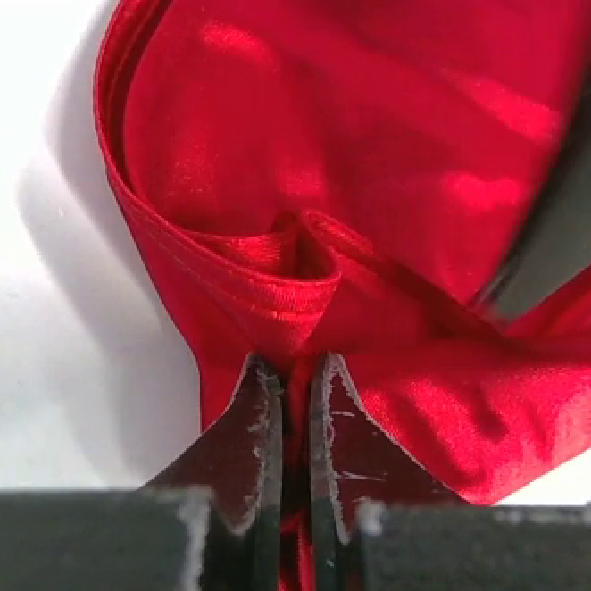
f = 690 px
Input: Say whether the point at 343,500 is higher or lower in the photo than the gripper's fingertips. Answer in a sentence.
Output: In the photo, the point at 343,500 appears lower than the gripper's fingertips.
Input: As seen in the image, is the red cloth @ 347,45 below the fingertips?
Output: No.
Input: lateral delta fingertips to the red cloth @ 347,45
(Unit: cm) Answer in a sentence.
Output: For the fingers to line up with the red cloth @ 347,45, the hand should shift 1.5 centimeters right.
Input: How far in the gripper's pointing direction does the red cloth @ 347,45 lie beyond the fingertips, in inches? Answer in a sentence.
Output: The forward offset of the red cloth @ 347,45 from the gripper's fingertips along the tool axis is 3.3 inches.
